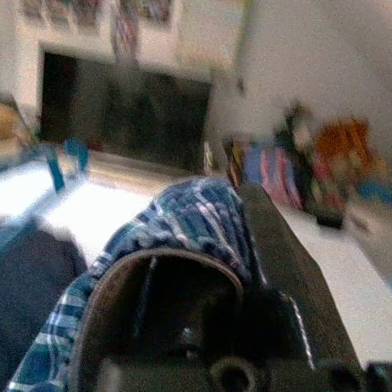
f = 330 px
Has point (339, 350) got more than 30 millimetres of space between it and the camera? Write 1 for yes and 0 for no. 1
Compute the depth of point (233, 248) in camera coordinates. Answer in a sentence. The camera is 63 millimetres from point (233, 248).
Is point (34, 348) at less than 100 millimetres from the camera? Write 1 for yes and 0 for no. 1
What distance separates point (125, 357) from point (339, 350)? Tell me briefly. Just about 40 millimetres.
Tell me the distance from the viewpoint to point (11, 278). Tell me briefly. 321 millimetres or so.
